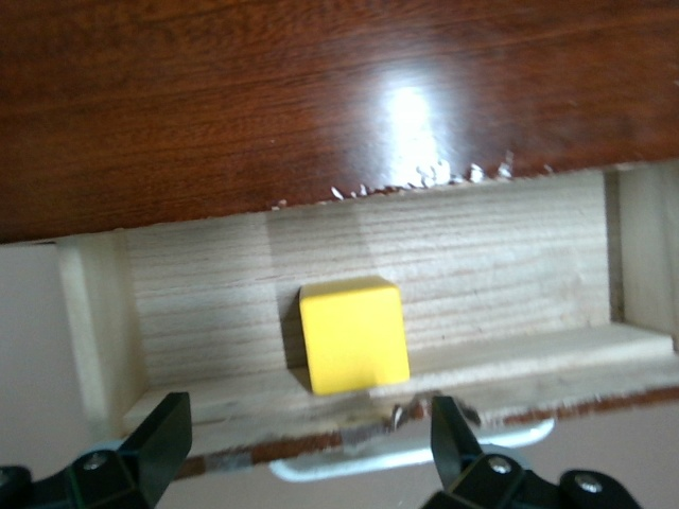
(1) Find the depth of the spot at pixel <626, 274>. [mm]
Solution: 261 mm
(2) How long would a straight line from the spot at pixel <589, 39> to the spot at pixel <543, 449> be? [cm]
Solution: 25.0 cm
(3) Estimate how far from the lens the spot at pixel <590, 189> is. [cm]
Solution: 26.0 cm
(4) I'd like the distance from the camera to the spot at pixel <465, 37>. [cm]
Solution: 16.1 cm
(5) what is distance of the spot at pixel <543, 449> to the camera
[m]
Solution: 0.278 m
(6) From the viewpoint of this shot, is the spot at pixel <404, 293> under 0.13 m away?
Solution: no
